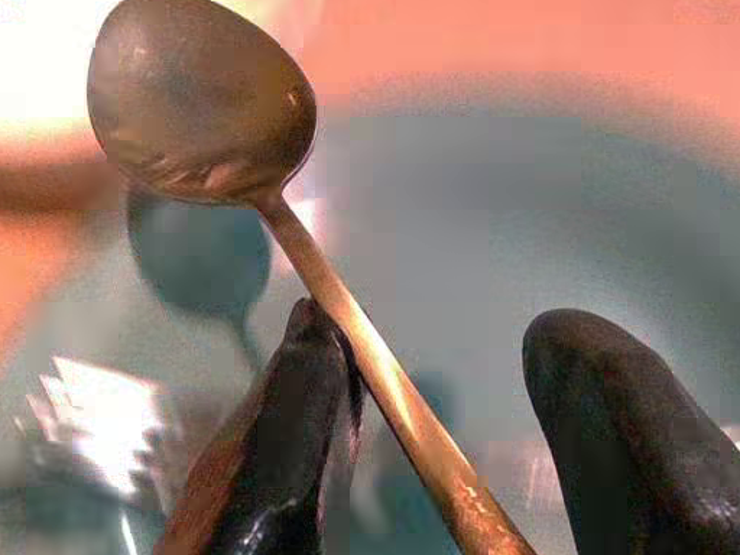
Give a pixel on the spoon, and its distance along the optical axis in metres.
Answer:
[207,99], 0.131 metres

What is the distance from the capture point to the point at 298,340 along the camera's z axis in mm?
87

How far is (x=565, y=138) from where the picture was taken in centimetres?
17.3

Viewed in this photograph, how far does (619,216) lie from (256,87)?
0.099 metres

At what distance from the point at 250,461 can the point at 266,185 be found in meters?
0.080

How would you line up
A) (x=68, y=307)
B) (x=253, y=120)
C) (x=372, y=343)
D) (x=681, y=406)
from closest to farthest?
(x=681, y=406), (x=372, y=343), (x=253, y=120), (x=68, y=307)

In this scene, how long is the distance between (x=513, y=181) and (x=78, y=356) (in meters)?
0.128

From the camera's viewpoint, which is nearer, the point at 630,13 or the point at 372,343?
the point at 372,343

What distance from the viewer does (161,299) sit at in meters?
0.164

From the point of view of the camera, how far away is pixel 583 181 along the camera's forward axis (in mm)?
164

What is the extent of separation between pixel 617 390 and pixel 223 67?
0.354 feet

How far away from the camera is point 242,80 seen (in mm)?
133

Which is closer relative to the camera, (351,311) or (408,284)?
(351,311)

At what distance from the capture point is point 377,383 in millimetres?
93

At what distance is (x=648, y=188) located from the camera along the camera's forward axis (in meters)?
0.158

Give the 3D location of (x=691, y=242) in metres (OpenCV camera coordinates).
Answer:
(0.083, -0.009, 0.147)

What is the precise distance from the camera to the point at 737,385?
0.131 metres

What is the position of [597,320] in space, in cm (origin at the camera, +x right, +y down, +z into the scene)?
(3.5, 0.7, 8.8)
